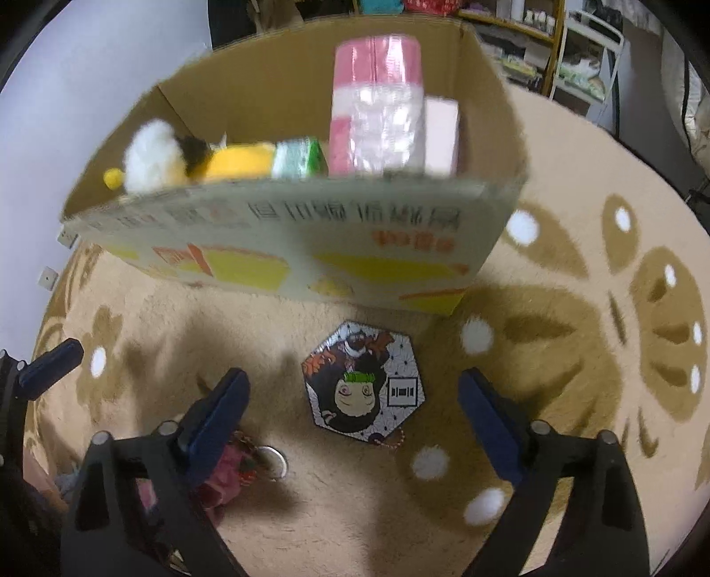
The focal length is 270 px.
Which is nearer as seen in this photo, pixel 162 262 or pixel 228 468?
pixel 228 468

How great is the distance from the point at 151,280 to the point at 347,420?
0.203 metres

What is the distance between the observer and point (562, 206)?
0.159 metres

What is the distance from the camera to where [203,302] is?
0.178 m

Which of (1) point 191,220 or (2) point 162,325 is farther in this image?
(2) point 162,325

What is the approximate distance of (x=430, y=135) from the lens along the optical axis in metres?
0.121

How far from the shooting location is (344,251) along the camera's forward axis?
8.9 cm

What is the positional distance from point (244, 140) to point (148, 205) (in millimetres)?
180

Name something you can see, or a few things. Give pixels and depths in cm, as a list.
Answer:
- hexagonal picture charm (364, 382): 13.9 cm
- white fluffy toy (153, 156): 12.3 cm

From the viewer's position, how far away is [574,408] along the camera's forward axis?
0.372 ft

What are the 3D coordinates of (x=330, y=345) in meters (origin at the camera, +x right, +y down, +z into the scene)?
(-0.013, 0.028, 0.150)

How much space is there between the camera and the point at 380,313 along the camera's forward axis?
15.4 cm

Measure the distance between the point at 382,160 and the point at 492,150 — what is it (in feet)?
0.158

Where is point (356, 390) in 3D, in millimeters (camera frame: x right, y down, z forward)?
(1, 50, 138)

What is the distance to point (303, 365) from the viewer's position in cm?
14.9

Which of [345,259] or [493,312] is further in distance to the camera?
[493,312]

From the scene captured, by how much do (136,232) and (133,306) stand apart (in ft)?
0.473

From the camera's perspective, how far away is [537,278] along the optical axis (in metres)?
0.145
